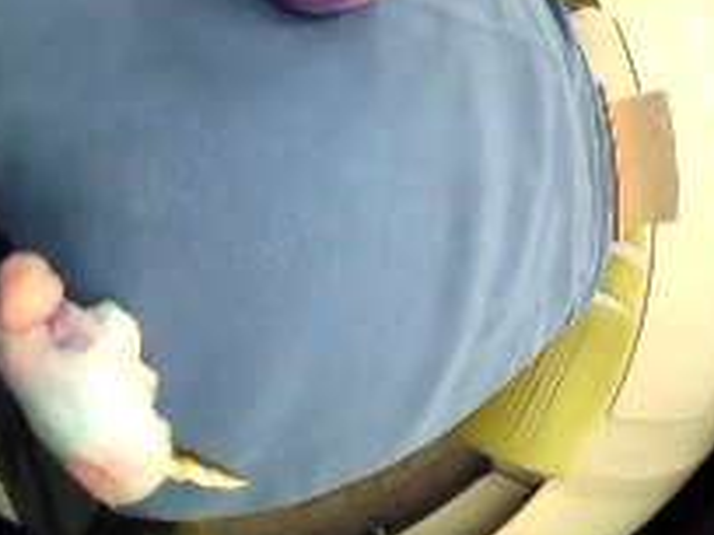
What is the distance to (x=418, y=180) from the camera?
0.10 metres

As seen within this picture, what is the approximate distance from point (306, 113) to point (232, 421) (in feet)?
0.38

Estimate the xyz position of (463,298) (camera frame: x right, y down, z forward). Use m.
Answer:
(0.053, 0.017, 0.132)

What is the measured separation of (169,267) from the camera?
0.220 ft

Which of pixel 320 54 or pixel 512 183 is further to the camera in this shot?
pixel 512 183

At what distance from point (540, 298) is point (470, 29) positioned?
19.4 centimetres

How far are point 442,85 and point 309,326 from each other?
121 mm

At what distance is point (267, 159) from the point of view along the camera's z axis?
0.07m

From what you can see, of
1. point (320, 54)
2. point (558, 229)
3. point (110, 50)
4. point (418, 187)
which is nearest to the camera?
point (110, 50)

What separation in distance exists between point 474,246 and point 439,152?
0.165 feet

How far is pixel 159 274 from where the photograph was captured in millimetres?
66

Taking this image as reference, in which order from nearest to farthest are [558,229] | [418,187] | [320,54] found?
[320,54]
[418,187]
[558,229]

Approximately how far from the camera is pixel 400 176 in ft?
0.33

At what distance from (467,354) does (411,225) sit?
0.282ft

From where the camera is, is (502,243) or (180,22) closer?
(180,22)

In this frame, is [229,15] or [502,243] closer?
[229,15]

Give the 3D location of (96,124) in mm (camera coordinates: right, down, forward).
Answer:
(-74, -36, 44)

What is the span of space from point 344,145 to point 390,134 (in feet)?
0.07

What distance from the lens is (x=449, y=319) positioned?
0.13m

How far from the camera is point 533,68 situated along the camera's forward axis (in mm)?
152

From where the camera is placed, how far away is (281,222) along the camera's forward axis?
81 millimetres

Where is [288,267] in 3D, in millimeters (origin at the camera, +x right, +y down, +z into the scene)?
(-22, 1, 86)

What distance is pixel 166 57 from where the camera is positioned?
0.05 meters
